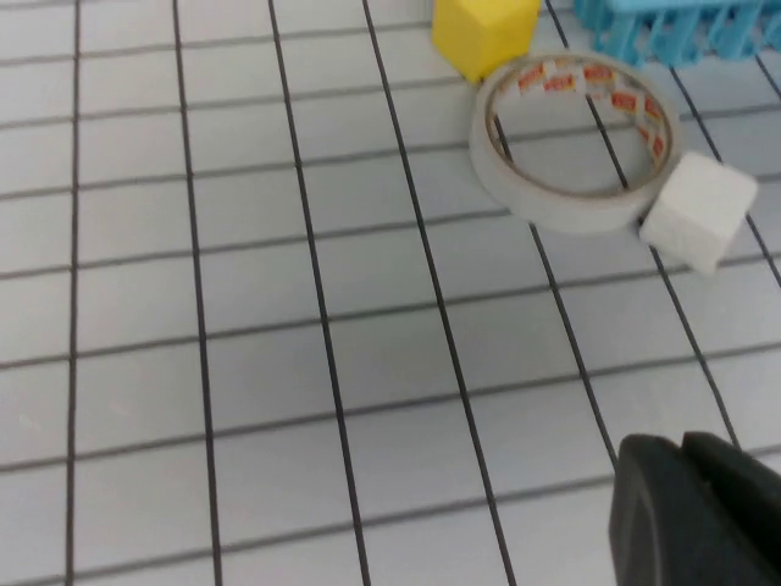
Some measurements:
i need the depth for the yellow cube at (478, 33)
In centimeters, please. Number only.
35
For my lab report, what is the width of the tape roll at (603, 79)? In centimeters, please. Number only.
9
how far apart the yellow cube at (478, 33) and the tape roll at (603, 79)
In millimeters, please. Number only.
67
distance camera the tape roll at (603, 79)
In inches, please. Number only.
15
